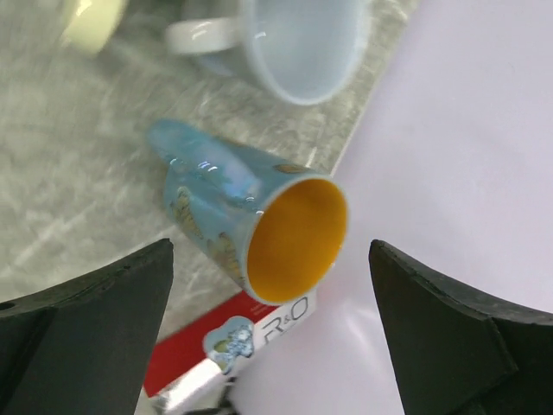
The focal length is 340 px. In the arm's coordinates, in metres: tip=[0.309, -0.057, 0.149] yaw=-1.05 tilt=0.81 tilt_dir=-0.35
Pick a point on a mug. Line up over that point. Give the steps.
Mug: pixel (244, 192)
Going straight down, the gripper lands at: (214, 210)
Error right in the picture: about 0.009 m
Error up in the picture: about 0.014 m
Picture right, in the arm's axes = (cos(yaw), sin(yaw)) = (cos(-1.05), sin(-1.05)) = (0.498, -0.867)
Picture up, in the arm's axes = (-sin(yaw), cos(yaw)) = (0.867, 0.498)
Move = error right * picture right + error up * picture up = 0.009 * (0.498, -0.867) + 0.014 * (0.867, 0.498) = (0.017, -0.001) m
New position = tip + move = (0.309, -0.057) + (0.017, -0.001) = (0.326, -0.058) m
Distance to move = sqrt(0.017^2 + (-0.001)^2) = 0.017 m
Lined up before the move (within 0.02 m)? 0.017 < 0.02, so yes
